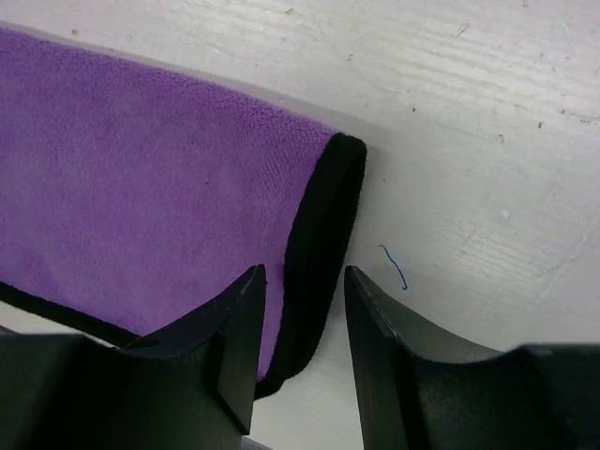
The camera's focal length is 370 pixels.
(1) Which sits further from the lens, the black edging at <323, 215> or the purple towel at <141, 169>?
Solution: the purple towel
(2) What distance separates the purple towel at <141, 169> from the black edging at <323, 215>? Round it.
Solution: 9 cm
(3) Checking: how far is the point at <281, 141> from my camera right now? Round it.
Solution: 15 cm
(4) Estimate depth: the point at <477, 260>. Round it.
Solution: 15 cm
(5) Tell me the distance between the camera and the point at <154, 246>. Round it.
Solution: 18 cm
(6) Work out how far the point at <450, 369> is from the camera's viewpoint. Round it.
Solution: 4 cm
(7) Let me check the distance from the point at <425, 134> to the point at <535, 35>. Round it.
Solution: 5 cm
